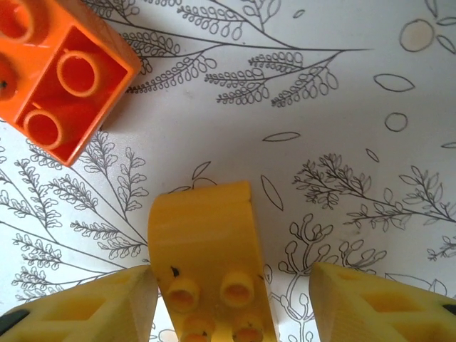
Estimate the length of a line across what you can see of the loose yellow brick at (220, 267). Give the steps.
Real span ≈ 3.2 cm
Edges: (156, 279), (261, 260)
Apparent span = √((261 - 156)² + (279 - 260)²) = 107 px
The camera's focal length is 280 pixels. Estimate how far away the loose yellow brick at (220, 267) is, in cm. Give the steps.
Depth = focal length · real span / apparent span = 280 · 3.2 / 107 = 8.4 cm
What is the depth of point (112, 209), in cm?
9.6
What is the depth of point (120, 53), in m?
0.065
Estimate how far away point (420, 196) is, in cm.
8.7
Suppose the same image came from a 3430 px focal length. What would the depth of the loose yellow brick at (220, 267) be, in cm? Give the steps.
Depth = focal length · real span / apparent span = 3430 · 3.2 / 107 = 102.6 cm
